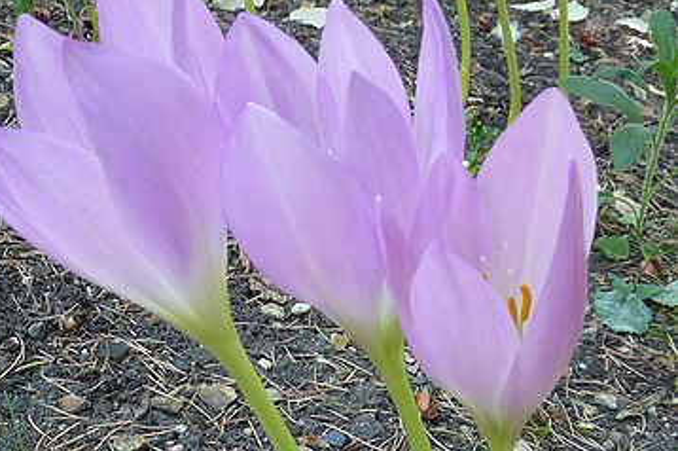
Tell me the distance from the viewpoint to the pointed petal at 552,317. -> 359mm
Taking 460mm as the threshold, is the colchicum flower at 107,144 beyond it from the camera? Return a boolean. -> false
How much distance separates the camera from point 364,283? -> 370mm
The pointed petal at 552,317 from the colchicum flower at 107,144, distance? -> 100mm
